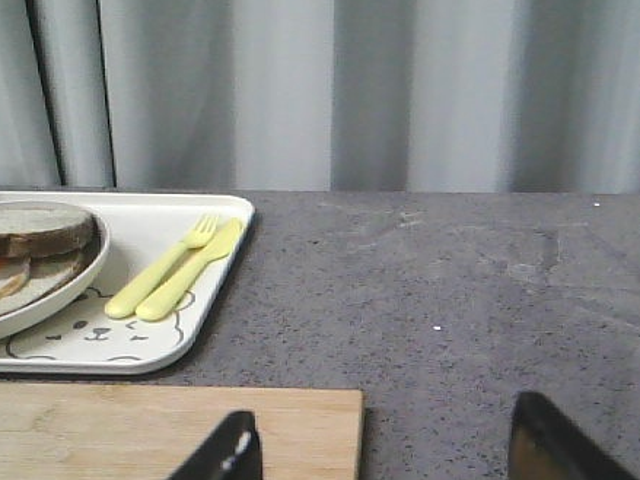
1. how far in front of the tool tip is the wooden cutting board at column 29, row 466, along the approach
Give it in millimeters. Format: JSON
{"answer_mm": 201}
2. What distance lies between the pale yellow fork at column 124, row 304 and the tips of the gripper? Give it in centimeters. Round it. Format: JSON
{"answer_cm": 43}
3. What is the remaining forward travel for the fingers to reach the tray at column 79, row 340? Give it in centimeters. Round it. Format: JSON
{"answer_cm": 33}
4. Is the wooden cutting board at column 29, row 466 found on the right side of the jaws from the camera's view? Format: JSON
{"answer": false}
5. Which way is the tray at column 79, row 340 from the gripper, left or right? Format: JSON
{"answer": "left"}
